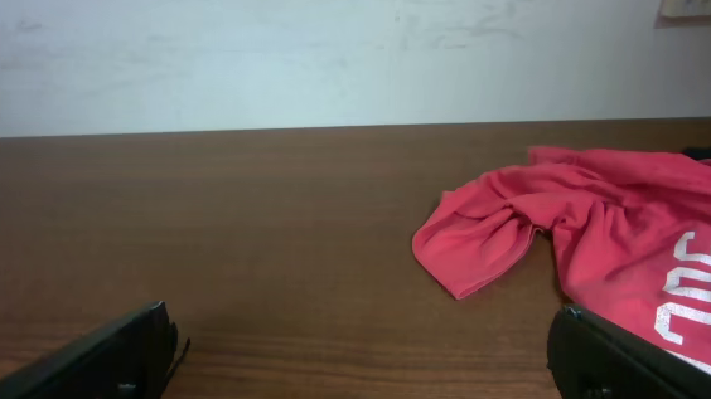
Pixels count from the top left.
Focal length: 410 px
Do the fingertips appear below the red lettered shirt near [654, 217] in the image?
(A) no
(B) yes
(B)
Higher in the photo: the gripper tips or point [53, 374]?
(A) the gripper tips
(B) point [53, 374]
(A)
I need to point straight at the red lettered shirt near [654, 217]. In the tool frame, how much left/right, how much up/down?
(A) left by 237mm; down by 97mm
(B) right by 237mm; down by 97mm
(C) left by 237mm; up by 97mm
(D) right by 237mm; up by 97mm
(B)
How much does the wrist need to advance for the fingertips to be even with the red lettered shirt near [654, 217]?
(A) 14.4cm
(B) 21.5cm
(B)
